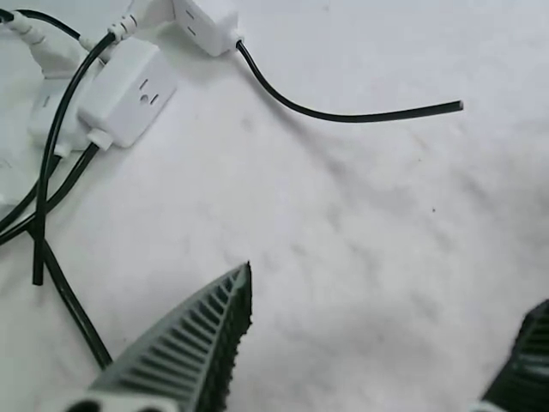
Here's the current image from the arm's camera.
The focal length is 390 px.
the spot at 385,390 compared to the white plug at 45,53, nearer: The spot at 385,390.
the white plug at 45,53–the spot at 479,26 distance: 21.4 centimeters.
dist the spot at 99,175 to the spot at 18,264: 5.5 centimeters.
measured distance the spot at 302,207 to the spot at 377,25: 10.5 centimeters.
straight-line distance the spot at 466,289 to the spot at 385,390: 5.2 centimeters.
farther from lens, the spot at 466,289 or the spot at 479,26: The spot at 479,26.
